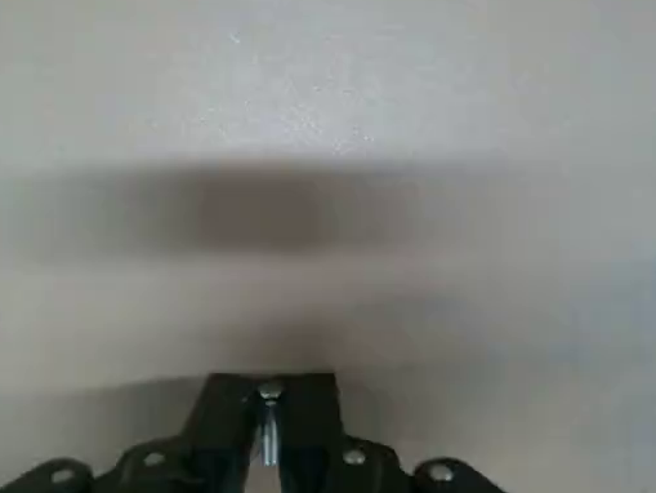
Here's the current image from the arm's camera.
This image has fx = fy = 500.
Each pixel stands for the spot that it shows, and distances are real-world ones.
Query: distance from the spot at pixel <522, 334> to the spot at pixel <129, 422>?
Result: It's about 13.5 centimetres.
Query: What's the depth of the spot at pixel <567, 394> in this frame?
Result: It's about 17.3 centimetres away.
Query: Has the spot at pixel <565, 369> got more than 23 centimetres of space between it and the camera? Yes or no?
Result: No.
